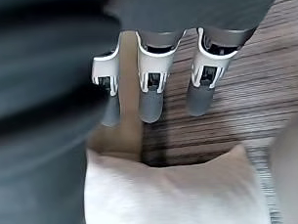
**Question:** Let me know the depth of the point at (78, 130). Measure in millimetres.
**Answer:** 65 millimetres

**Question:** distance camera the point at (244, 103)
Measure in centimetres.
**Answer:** 59.3 centimetres

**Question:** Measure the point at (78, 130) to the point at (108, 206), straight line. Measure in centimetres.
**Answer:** 26.2 centimetres

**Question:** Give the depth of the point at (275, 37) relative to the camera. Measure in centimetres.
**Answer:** 58.3 centimetres

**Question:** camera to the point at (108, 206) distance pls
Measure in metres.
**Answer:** 0.306 metres

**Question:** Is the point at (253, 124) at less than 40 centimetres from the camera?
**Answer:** no

